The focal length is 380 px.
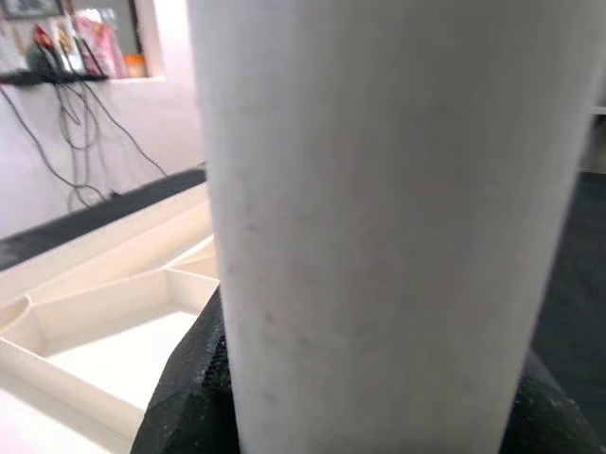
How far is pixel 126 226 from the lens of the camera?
1.238 feet

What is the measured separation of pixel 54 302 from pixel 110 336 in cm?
4.7

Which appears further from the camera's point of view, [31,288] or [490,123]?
[31,288]

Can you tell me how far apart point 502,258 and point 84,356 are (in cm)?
29.5

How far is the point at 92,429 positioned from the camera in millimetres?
203

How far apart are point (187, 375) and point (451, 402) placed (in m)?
0.04

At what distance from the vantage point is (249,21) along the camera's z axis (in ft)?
0.13

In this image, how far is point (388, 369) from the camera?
0.05 m

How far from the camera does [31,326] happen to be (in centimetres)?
26.6

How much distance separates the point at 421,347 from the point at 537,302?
21 millimetres

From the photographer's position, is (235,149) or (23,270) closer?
(235,149)

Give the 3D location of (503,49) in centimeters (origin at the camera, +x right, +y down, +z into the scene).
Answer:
(1.9, -1.7, 3.6)

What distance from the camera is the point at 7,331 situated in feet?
0.81

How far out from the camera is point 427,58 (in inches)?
1.42

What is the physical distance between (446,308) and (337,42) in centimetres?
3.3

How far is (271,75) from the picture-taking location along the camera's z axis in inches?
1.58

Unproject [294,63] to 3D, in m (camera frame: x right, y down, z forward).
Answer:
(-0.001, -0.016, 0.039)

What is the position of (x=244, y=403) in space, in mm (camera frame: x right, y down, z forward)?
(-9, 28, 60)

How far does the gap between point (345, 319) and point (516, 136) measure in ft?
0.09

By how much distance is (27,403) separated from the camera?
21.8 cm
